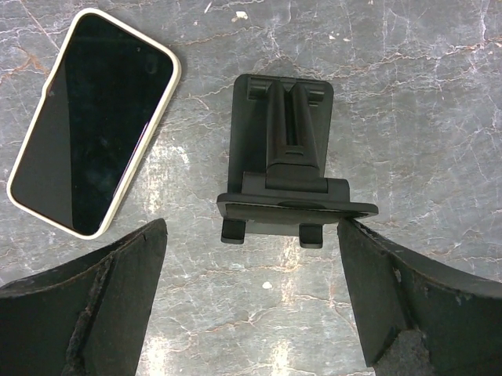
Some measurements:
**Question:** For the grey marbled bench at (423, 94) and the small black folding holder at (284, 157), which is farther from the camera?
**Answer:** The grey marbled bench is the farther one.

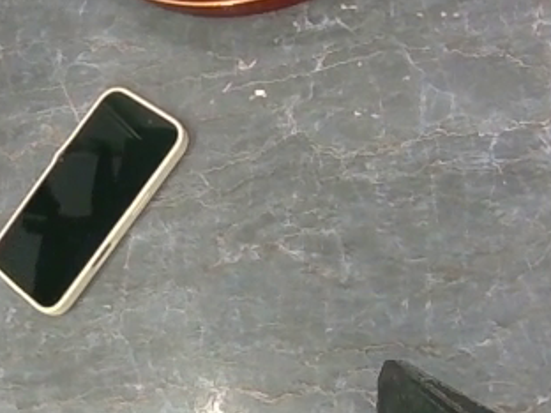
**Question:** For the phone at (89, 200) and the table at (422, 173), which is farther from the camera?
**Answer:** The phone is the farther one.

